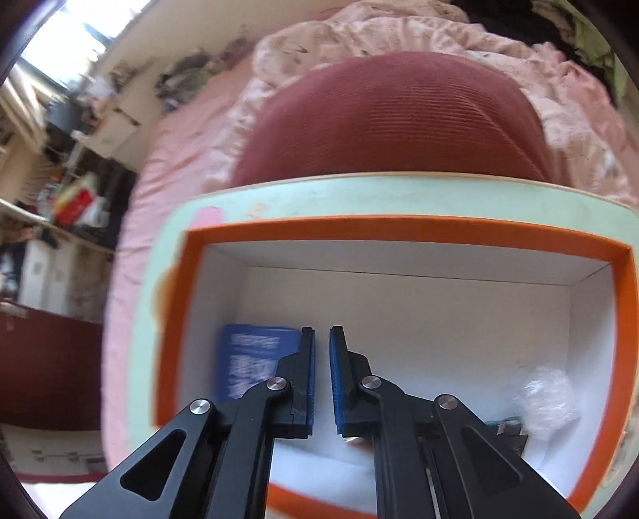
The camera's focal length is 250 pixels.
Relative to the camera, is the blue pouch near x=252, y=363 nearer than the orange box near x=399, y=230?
nope
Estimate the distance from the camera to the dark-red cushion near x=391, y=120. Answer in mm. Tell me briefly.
Roughly 146 mm.
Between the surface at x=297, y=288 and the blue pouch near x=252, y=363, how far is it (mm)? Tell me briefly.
Roughly 59 mm.
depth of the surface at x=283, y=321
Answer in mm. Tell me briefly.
The depth is 165 mm.
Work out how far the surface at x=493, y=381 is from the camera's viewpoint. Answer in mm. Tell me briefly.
The camera is 106 mm from the surface at x=493, y=381.
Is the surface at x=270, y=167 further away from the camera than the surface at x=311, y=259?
yep
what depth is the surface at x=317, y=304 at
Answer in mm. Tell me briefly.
Maybe 159 mm.
